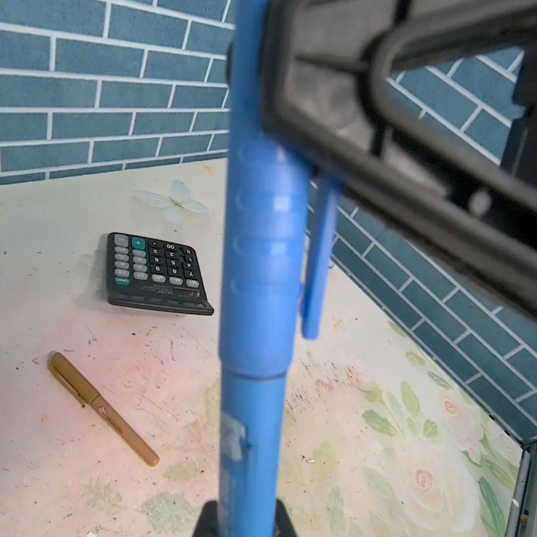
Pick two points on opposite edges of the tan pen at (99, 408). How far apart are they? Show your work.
True span: about 13.7 cm
Edge pixels: (51, 356), (153, 466)
Span in pixels = sqrt((153 - 51)^2 + (466 - 356)^2) = 150 px
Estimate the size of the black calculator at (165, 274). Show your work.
True span: about 11.7 cm
Edge pixels: (107, 267), (203, 280)
Span in pixels = sqrt((203 - 107)^2 + (280 - 267)^2) = 97 px
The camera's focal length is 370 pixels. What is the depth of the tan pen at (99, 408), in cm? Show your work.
Depth = focal length * true span / span in pixels = 370 * 13.7 / 150 = 33.8 cm
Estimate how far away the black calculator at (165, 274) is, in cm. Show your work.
Depth = focal length * true span / span in pixels = 370 * 11.7 / 97 = 44.6 cm
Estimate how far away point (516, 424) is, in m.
0.634
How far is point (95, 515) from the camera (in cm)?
30.2
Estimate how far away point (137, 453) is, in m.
0.341
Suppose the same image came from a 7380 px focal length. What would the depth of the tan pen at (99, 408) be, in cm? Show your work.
Depth = focal length * true span / span in pixels = 7380 * 13.7 / 150 = 674.0 cm
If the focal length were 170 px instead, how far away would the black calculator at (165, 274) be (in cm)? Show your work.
Depth = focal length * true span / span in pixels = 170 * 11.7 / 97 = 20.5 cm
